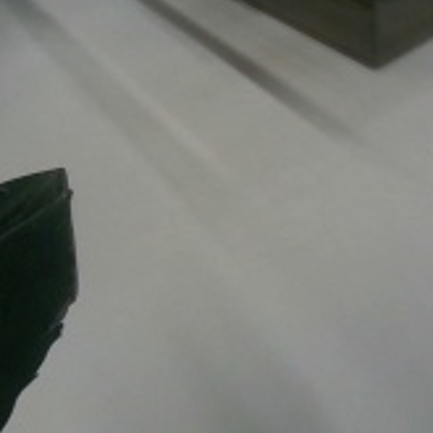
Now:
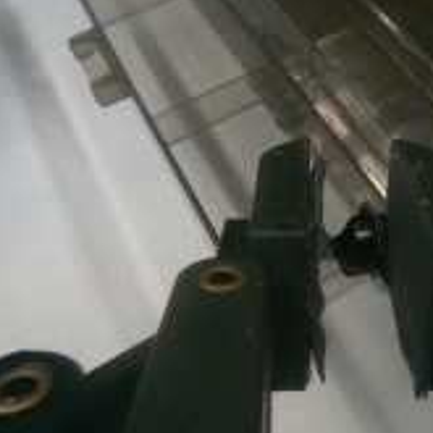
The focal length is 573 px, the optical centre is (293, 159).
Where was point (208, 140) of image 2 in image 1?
[183, 19]
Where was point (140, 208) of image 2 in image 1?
[131, 61]
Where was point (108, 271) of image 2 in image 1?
[108, 97]
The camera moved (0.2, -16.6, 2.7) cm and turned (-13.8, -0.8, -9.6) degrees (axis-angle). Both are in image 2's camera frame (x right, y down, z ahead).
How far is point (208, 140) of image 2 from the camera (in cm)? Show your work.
Match in image 1: (183, 19)
Lens distortion: small
Corrected for the turn = (183, 19) rotated by (13.8, 0.8, 9.6) degrees = (220, -157)
Disparity in y = -157 − 140 = -297 px
Pixels from centre = -157 − 159 = -316 px
Depth = (focal length × move down − pixels from centre × move ahead) / disparity = (573 × (-16.6) − (-316) × 2.7) / (-297) = (-9511.8 − (-853.2)) / (-297) = -8658.6 / (-297) = 29.2 cm
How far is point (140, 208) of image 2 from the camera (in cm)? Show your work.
Match in image 1: (131, 61)
Lens distortion: small
Corrected for the turn = (131, 61) rotated by (13.8, 0.8, 9.6) degrees = (159, -117)
Disparity in y = -117 − 208 = -325 px
Pixels from centre = -117 − 159 = -276 px
Depth = (focal length × move down − pixels from centre × move ahead) / disparity = (573 × (-16.6) − (-276) × 2.7) / (-325) = (-9511.8 − (-745.2)) / (-325) = -8766.6 / (-325) = 27.0 cm
